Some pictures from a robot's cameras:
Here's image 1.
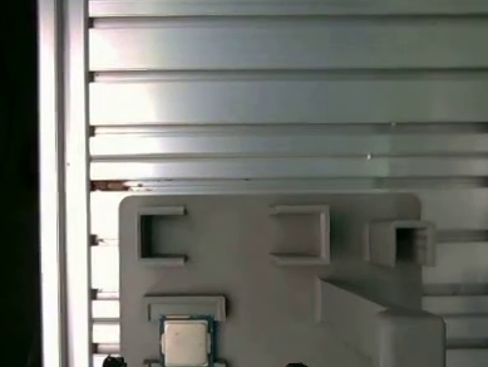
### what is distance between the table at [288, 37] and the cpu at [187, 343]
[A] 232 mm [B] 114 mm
[A] 232 mm

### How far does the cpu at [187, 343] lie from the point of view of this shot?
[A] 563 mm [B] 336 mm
[B] 336 mm

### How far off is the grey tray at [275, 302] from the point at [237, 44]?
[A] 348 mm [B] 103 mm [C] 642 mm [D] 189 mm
[D] 189 mm

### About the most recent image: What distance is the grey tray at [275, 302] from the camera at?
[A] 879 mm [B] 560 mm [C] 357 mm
[C] 357 mm

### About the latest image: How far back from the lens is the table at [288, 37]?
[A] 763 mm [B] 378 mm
[B] 378 mm

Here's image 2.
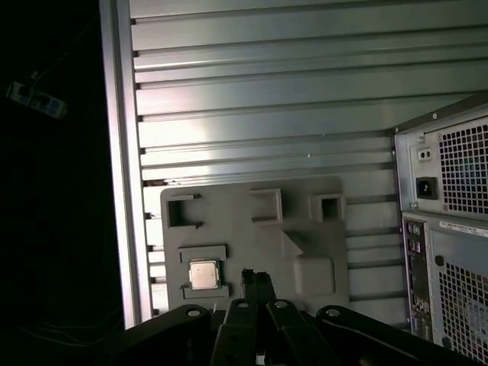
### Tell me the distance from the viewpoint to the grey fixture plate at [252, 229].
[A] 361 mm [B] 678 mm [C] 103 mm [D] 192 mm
[A] 361 mm

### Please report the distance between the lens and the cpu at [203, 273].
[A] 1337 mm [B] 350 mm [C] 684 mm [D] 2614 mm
[B] 350 mm

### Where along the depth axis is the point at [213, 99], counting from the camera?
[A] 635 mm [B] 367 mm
[B] 367 mm

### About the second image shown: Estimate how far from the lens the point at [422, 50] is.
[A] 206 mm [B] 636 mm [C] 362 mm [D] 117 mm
[C] 362 mm

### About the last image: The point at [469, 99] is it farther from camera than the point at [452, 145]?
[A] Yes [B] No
[B] No

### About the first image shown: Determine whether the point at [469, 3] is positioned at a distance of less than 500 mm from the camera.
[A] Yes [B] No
[A] Yes

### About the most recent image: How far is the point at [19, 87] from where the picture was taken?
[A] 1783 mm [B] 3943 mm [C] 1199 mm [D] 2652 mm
[C] 1199 mm

